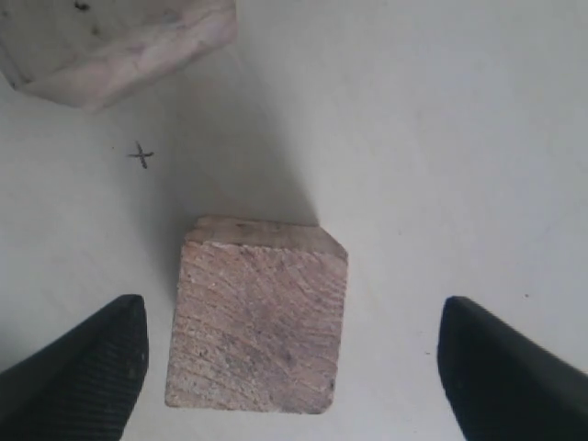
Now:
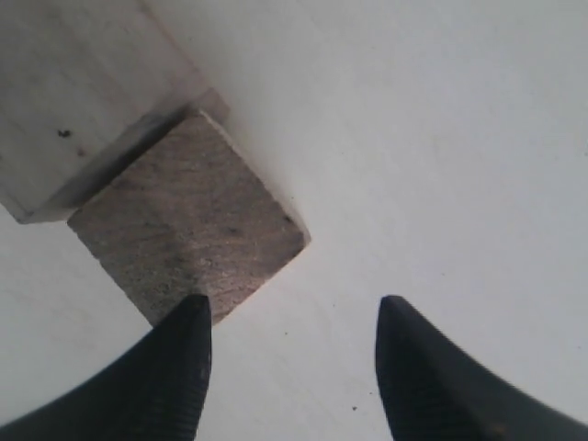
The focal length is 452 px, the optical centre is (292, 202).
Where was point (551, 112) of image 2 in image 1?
[530, 105]
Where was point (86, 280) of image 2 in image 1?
[52, 169]
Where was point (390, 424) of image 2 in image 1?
on the gripper
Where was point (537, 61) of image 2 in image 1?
[531, 54]
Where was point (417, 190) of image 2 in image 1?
[397, 150]
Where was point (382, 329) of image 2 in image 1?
on the gripper
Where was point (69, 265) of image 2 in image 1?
[36, 149]
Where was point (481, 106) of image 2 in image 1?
[473, 84]
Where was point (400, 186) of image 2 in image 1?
[382, 142]
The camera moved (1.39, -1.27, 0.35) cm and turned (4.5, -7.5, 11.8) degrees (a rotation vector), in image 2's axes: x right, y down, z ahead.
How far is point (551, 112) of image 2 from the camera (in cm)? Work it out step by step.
Same point in image 1: (530, 105)
Lens distortion: small
Without the rotation = (530, 105) rotated by (-4.5, 7.5, -11.8) degrees = (582, 80)
Parallax in y = 80 - 112 = -32 px
Pixels from centre = 80 - 202 = -122 px
Depth = (focal length * move down - pixels from centre * move ahead) / parallax = (452 * (-1.27) - (-122) * 0.35) / (-32) = (-574.04 - (-42.7)) / (-32) = -531.34 / (-32) = 16.6 cm
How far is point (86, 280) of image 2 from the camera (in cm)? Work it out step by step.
Same point in image 1: (52, 169)
Lens distortion: small
Without the rotation = (52, 169) rotated by (-4.5, 7.5, -11.8) degrees = (125, 246)
Parallax in x = 125 - 86 = 39 px
Pixels from centre = 125 - 292 = -167 px
Depth = (focal length * move right - pixels from centre * move ahead) / parallax = (452 * 1.39 - (-167) * 0.35) / 39 = (628.28 - (-58.45)) / 39 = 686.73 / 39 = 17.6 cm
